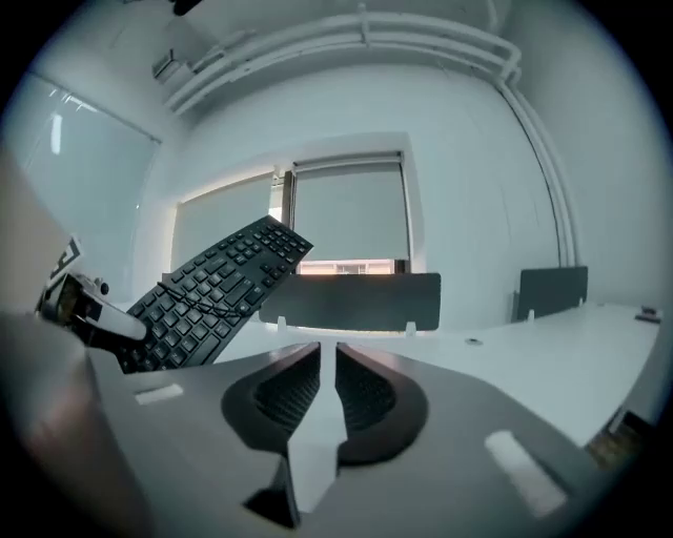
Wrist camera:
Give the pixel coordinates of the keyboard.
[210, 290]
